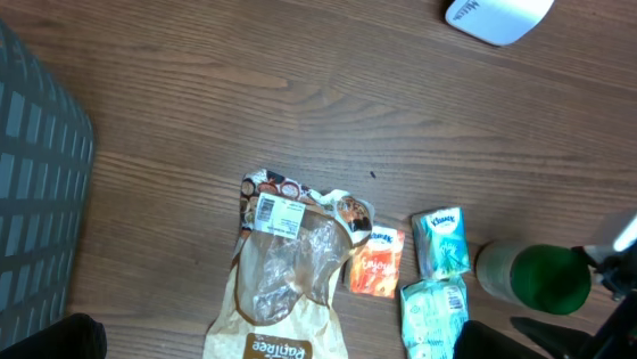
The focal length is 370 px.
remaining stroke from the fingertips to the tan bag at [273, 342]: 0.205 m
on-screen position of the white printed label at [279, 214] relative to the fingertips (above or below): above
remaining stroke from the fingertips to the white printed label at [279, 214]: 0.264 m
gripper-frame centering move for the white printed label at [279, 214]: right: 0.002 m and down: 0.102 m
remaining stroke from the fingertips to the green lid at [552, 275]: 0.215 m
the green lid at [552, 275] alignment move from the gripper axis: right: 0.263 m and down: 0.141 m
